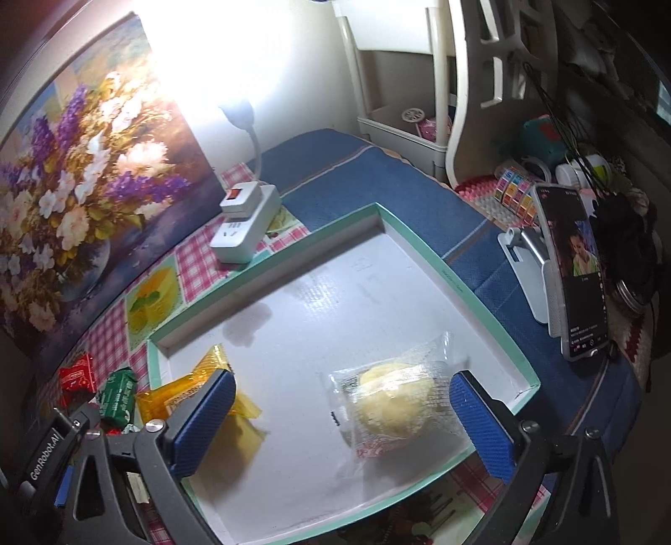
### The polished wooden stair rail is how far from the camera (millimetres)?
polished wooden stair rail not found

